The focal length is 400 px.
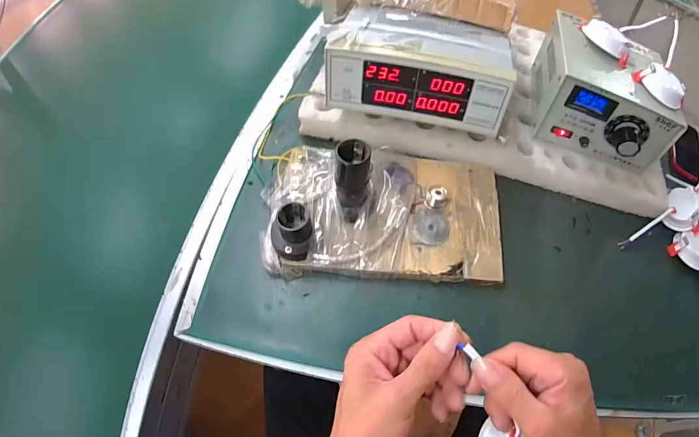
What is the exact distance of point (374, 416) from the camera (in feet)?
0.774

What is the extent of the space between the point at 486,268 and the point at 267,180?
29.8 centimetres

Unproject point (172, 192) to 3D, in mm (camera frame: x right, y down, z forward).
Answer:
(-905, -148, 1886)

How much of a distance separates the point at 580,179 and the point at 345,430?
444 mm

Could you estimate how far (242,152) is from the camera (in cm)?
55.5

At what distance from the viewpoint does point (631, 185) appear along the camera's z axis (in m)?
0.476

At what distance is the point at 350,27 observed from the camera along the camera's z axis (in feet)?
1.386

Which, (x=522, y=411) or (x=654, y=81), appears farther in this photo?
(x=654, y=81)

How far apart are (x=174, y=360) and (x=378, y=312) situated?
0.888 ft

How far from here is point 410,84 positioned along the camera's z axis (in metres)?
0.431

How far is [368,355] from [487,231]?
25.1cm

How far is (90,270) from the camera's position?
63.47 inches

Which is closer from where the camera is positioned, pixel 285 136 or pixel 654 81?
pixel 654 81

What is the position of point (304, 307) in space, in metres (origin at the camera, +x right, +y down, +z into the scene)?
(-0.051, 0.097, 0.431)

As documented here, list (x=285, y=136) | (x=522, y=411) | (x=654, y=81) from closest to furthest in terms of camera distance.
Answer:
(x=522, y=411)
(x=654, y=81)
(x=285, y=136)

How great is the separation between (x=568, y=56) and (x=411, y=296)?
35.7cm

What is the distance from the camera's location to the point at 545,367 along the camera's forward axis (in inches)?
9.24

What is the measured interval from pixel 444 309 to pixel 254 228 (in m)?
0.246

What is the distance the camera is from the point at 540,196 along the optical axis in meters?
0.500

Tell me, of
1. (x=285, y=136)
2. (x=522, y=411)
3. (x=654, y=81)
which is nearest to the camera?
(x=522, y=411)

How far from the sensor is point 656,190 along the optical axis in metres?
0.451

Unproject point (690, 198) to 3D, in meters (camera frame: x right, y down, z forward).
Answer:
(0.501, -0.046, 0.432)
